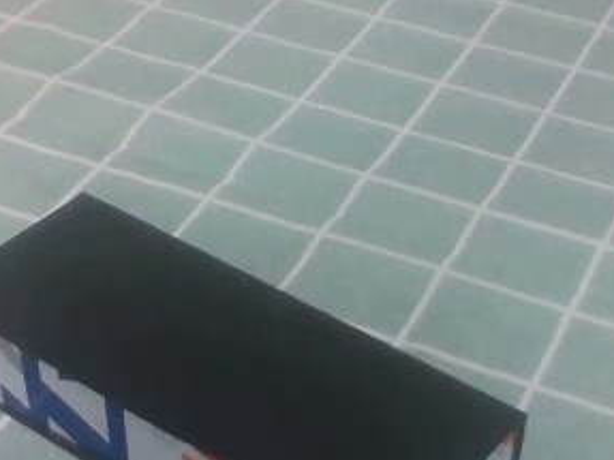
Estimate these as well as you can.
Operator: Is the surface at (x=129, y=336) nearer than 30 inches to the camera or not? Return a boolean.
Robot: true
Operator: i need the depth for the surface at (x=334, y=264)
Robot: 18.2 inches
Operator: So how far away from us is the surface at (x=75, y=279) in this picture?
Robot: 15.6 inches
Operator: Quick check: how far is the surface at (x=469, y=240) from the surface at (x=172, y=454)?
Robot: 6.6 inches
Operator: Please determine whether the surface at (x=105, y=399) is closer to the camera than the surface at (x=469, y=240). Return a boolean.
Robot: true
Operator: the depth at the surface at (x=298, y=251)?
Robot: 18.4 inches
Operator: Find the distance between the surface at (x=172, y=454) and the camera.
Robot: 13.9 inches
